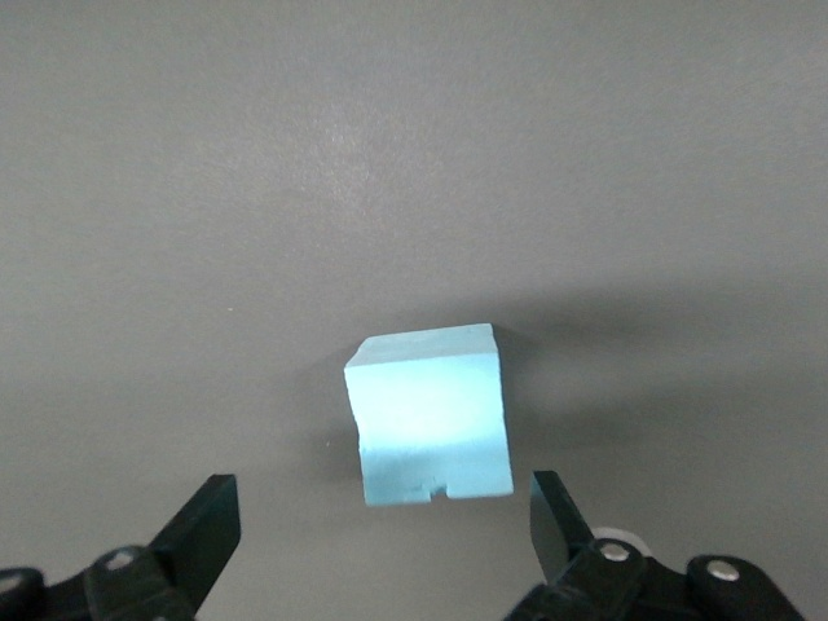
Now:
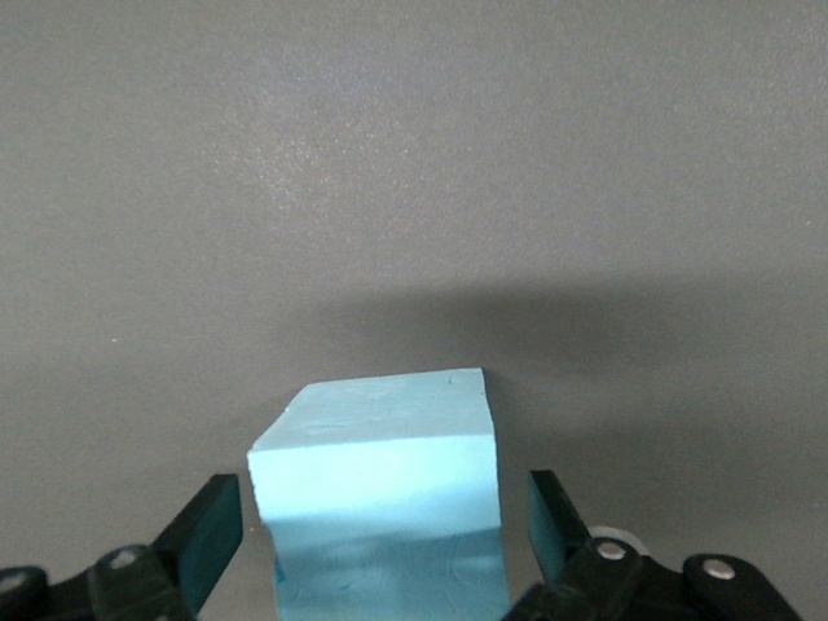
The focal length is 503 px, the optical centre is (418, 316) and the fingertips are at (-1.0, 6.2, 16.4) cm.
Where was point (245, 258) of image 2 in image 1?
[323, 249]
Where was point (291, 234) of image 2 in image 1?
[356, 232]
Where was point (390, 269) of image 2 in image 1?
[425, 255]
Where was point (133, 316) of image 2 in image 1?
[244, 292]
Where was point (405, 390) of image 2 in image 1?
[438, 336]
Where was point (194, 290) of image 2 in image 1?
[287, 272]
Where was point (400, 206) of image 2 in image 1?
[431, 210]
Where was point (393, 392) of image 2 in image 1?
[430, 338]
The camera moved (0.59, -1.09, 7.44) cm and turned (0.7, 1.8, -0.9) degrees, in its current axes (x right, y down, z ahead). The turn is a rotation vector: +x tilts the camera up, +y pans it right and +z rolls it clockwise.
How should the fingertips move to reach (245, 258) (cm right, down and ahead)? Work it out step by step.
In image 1: (323, 249)
Lens distortion: small
With the camera's turn undone = (323, 249) rotated by (-0.7, -1.8, 0.9) degrees = (308, 253)
Disparity in x = 308 − 245 = 63 px
Pixels from centre = 308 − 418 = -110 px
Depth = (focal length × move right − pixels from centre × move ahead) ÷ disparity = (503 × 0.59 − (-110) × 7.44) ÷ 63 = (296.77 − (-818.4)) ÷ 63 = 1115.17 ÷ 63 = 17.7 cm
Right of the camera = (x − centre x) × depth ÷ focal length = (245 − 418) × 17.7 ÷ 503 = -6.1 cm
Down from the camera = (y − centre y) × depth ÷ focal length = (258 − 316) × 17.7 ÷ 503 = -2.0 cm
From the fingertips = (right, down, depth) − fingertips = (-6.1, -2.0, 17.7) − (-1.0, 6.2, 16.4) = (-5.1, -8.2, 1.3) cm
Between the fingers? no
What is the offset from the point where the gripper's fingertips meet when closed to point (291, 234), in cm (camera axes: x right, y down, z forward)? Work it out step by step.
In image 1: (356, 232)
Lens distortion: small
With the camera's turn undone = (356, 232) rotated by (-0.7, -1.8, 0.9) degrees = (341, 237)
Disparity in x = 341 − 291 = 50 px
Pixels from centre = 341 − 418 = -77 px
Depth = (focal length × move right − pixels from centre × move ahead) ÷ disparity = (503 × 0.59 − (-77) × 7.44) ÷ 50 = (296.77 − (-572.88)) ÷ 50 = 869.65 ÷ 50 = 17.4 cm
Right of the camera = (x − centre x) × depth ÷ focal length = (291 − 418) × 17.4 ÷ 503 = -4.4 cm
Down from the camera = (y − centre y) × depth ÷ focal length = (234 − 316) × 17.4 ÷ 503 = -2.8 cm
From the fingertips = (right, down, depth) − fingertips = (-4.4, -2.8, 17.4) − (-1.0, 6.2, 16.4) = (-3.4, -9.0, 1.0) cm
Between the fingers? no
